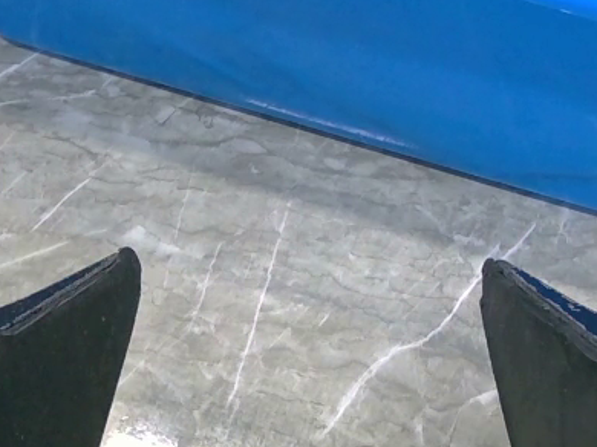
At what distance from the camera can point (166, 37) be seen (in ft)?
0.80

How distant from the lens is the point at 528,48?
0.601ft

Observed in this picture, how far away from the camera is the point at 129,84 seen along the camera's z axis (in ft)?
0.94

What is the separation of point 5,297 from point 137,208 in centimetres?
5.9

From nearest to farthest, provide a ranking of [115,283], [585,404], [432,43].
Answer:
[585,404], [115,283], [432,43]

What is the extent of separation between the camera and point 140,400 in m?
0.21

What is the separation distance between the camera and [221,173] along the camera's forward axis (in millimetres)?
264

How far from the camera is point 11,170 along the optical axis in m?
0.26

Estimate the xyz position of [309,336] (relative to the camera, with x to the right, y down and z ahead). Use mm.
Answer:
(5, 42, 229)

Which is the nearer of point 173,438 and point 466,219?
point 173,438

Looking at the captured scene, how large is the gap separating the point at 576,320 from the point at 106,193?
0.668ft

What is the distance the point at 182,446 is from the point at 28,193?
0.12 metres

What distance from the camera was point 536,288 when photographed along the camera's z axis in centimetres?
11.8

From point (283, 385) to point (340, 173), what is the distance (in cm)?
9.7

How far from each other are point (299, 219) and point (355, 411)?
8.2cm

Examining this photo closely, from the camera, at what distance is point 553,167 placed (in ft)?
0.79

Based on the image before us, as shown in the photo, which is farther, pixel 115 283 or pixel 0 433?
pixel 115 283

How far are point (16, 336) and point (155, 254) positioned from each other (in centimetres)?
14.7

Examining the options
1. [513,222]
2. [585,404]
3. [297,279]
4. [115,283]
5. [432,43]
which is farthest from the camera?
[513,222]

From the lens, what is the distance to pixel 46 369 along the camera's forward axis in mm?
106

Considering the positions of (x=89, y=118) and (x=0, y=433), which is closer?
(x=0, y=433)

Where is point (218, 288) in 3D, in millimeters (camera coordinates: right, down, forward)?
(-31, 25, 237)

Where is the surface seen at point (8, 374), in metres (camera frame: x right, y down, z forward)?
(-0.044, 0.023, 0.094)
